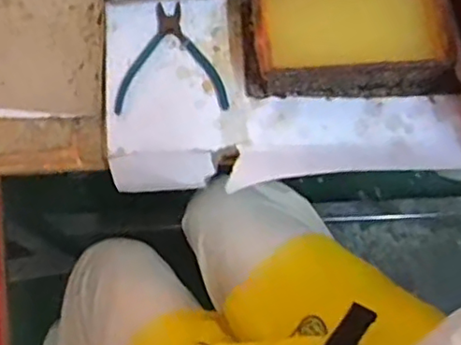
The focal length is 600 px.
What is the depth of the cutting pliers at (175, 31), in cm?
69.1
